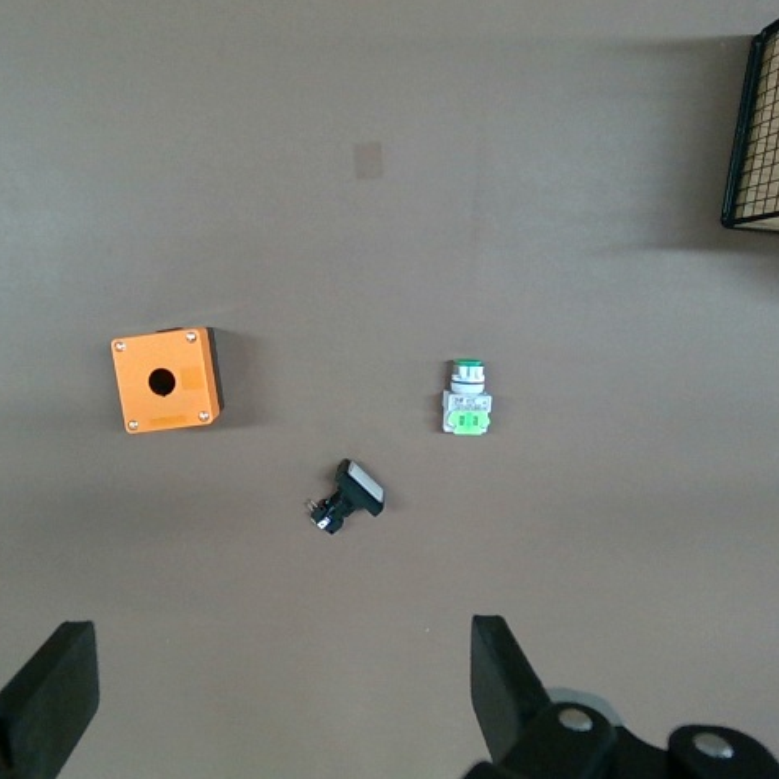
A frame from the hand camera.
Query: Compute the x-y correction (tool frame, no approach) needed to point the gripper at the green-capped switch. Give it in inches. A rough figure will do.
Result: Lining up the fingers on the green-capped switch means moving them 5 in right and 1 in up.
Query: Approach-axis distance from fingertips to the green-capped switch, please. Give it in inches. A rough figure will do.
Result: The forward distance from the fingertips along the gripper's pointing direction to the green-capped switch is 15 in.
